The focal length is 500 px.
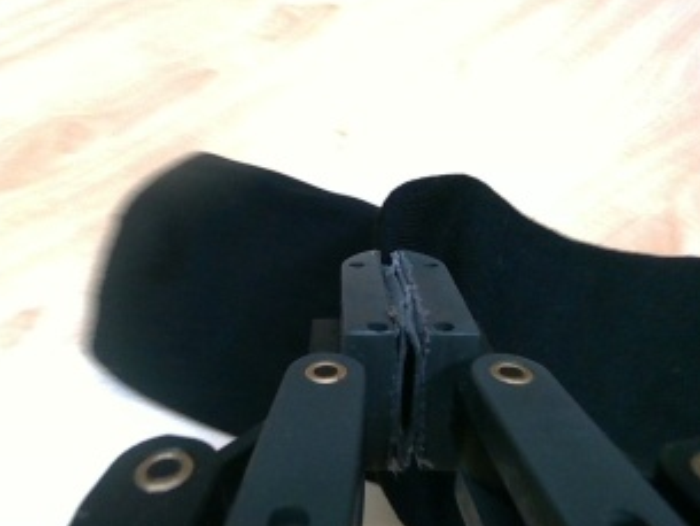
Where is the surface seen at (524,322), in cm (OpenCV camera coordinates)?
(5.0, 1.7, 14.4)

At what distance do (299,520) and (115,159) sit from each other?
16.0cm

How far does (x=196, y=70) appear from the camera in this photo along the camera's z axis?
19.8cm

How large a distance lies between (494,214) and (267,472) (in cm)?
12.9

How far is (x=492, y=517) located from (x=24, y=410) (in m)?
0.124

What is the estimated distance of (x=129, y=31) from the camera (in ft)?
0.683

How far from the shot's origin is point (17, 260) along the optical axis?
0.152 metres

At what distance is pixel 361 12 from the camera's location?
0.222 metres

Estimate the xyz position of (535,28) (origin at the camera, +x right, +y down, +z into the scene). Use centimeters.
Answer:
(8.3, -10.4, 22.3)

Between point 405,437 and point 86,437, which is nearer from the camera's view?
point 405,437

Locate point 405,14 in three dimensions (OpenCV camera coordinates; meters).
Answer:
(0.025, -0.111, 0.223)

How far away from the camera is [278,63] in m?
0.203

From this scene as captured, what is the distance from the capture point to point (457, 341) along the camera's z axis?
79mm

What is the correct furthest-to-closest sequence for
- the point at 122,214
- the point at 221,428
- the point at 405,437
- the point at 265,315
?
the point at 122,214, the point at 265,315, the point at 221,428, the point at 405,437

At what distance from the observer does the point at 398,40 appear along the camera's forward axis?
0.214 meters

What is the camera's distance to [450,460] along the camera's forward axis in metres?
0.081

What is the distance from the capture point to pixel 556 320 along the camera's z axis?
0.145m

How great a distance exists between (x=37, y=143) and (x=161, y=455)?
0.161 m

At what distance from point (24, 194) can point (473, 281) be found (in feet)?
0.492

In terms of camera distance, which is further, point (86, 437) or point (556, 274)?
point (556, 274)

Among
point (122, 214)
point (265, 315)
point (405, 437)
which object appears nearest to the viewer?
point (405, 437)

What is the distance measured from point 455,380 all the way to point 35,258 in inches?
5.43
